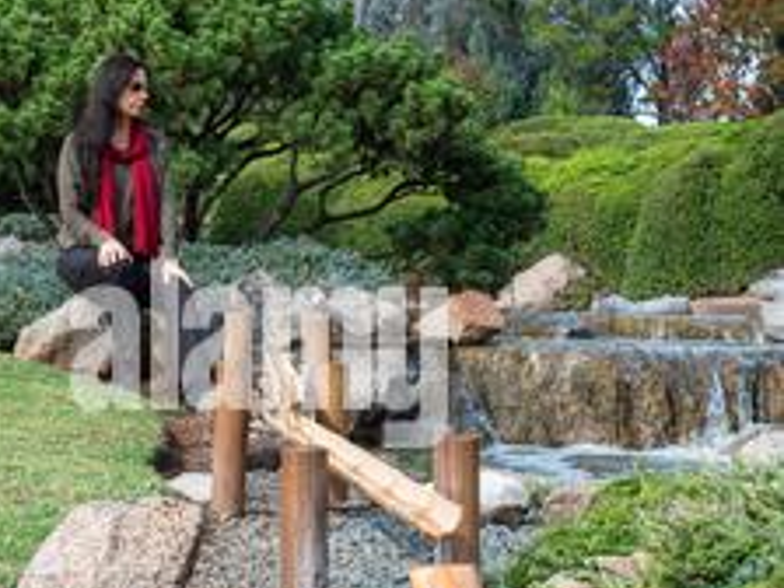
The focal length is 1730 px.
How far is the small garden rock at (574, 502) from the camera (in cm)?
806.2
